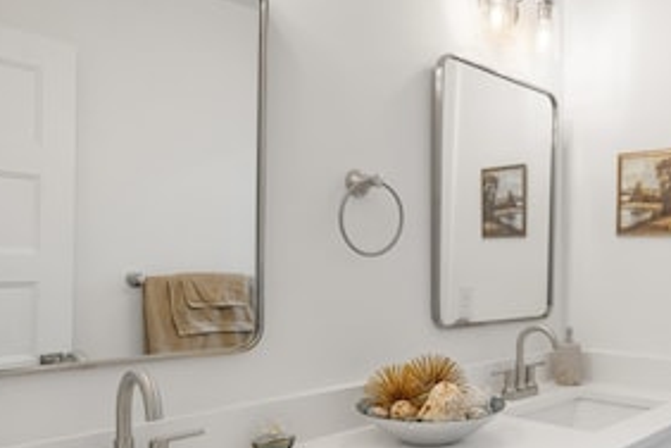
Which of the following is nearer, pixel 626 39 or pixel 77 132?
pixel 77 132

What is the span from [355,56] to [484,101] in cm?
46

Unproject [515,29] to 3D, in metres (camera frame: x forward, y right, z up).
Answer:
(1.89, 0.55, 0.59)

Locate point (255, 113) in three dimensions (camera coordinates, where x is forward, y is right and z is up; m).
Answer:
(1.41, -0.15, 0.23)

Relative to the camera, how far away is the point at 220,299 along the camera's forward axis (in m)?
1.35

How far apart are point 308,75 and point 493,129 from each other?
0.65 meters

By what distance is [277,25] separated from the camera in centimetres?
147

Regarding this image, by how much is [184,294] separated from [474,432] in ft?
2.22

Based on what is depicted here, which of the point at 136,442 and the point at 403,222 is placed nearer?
the point at 136,442

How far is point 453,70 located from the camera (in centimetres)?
177

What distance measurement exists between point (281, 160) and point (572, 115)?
1162mm

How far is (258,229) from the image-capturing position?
139cm

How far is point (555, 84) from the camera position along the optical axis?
213 cm

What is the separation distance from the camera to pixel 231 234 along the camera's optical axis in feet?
4.49

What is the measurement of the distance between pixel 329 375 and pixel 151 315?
44 centimetres

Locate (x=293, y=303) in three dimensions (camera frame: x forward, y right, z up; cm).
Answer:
(147, -8, -18)

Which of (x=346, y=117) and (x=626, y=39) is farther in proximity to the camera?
(x=626, y=39)

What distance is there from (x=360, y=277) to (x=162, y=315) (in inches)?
19.1

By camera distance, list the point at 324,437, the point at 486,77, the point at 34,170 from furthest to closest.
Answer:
the point at 486,77
the point at 324,437
the point at 34,170

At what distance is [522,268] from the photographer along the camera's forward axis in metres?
1.95

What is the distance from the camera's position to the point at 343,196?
1.56 meters

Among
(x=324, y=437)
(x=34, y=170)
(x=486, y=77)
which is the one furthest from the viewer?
(x=486, y=77)

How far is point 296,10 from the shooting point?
4.92 feet
